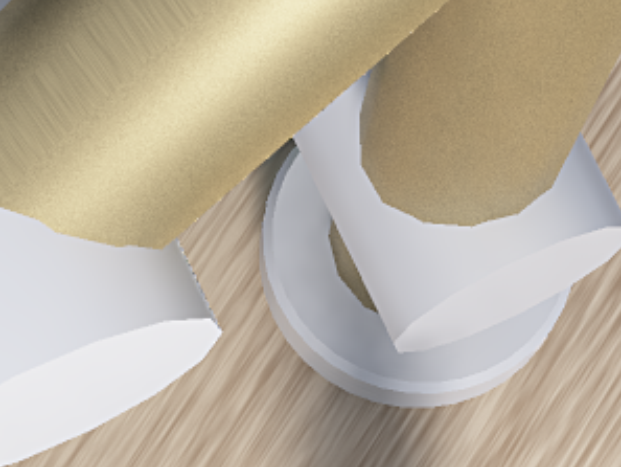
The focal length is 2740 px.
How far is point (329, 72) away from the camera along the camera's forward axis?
0.74m

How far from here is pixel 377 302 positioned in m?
1.11

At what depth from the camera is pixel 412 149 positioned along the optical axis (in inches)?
40.29

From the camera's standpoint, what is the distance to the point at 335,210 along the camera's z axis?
3.681 ft

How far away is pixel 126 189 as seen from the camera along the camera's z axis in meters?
0.76

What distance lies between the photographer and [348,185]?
3.627ft

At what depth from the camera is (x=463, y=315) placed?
1.12 m
